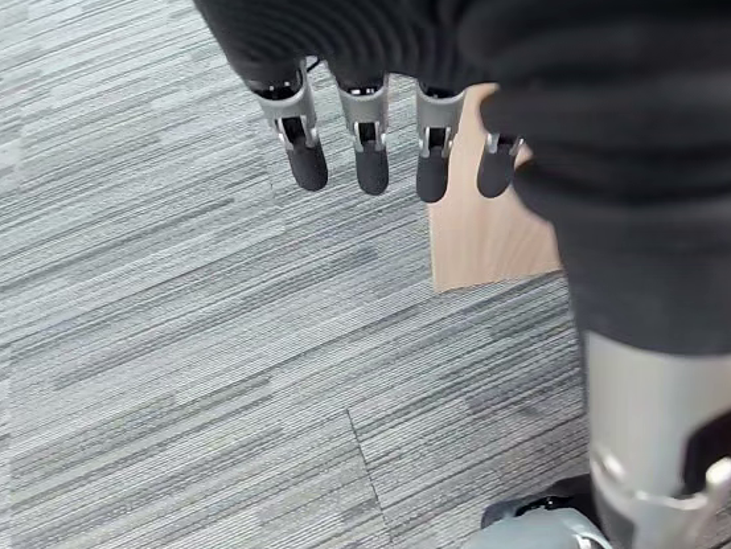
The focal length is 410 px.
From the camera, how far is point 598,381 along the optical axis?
0.241 ft

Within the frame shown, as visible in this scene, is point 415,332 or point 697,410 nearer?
point 697,410

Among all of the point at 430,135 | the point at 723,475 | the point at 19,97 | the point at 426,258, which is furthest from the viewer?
the point at 19,97

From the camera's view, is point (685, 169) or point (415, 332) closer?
point (685, 169)

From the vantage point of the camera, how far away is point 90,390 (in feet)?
1.757

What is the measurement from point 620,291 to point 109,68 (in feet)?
3.313

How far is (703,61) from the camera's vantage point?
0.140ft

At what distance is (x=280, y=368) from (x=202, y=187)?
1.079ft

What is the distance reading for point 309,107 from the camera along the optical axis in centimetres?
13.2

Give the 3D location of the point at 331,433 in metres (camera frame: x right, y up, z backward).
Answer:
(-0.039, -0.183, -0.476)

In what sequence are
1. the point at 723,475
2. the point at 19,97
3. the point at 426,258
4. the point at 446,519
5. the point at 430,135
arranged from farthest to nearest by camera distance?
the point at 19,97 → the point at 426,258 → the point at 446,519 → the point at 430,135 → the point at 723,475

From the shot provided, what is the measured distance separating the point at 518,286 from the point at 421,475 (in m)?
0.261

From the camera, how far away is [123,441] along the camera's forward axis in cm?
50.4

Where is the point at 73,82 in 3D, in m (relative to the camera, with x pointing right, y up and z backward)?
(-0.546, 0.359, -0.819)

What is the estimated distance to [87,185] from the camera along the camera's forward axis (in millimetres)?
693

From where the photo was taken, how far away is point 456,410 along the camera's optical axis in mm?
467

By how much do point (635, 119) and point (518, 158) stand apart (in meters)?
0.122

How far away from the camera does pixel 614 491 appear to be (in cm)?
8.1

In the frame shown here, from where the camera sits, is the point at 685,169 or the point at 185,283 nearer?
the point at 685,169

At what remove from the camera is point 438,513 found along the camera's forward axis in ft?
1.394

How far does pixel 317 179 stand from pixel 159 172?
2.039 feet

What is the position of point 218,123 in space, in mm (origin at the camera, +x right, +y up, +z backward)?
(-249, 256, -730)
